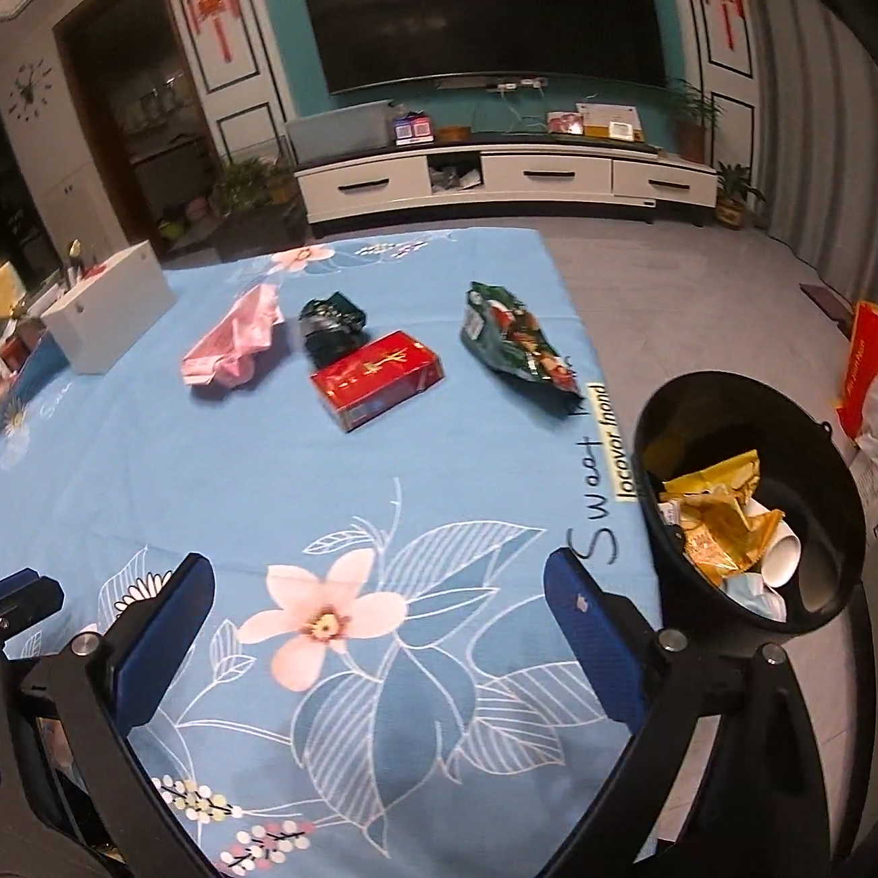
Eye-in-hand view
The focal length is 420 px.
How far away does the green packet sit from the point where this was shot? approximately 277 mm
